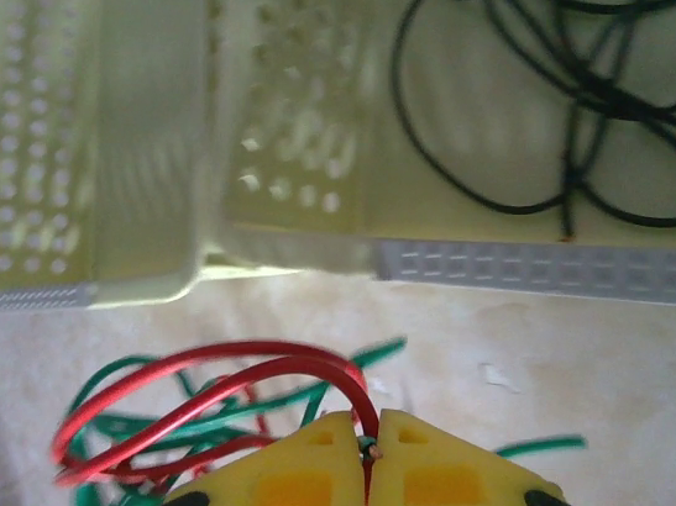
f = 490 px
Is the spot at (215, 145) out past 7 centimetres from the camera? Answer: Yes.
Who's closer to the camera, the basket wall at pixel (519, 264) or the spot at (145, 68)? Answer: The basket wall at pixel (519, 264).
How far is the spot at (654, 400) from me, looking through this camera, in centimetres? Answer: ~15.8 centimetres.
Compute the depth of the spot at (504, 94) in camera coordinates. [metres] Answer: ~0.193 metres.
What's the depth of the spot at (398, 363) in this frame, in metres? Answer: ~0.211 metres.
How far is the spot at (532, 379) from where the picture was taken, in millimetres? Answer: ~181 millimetres.
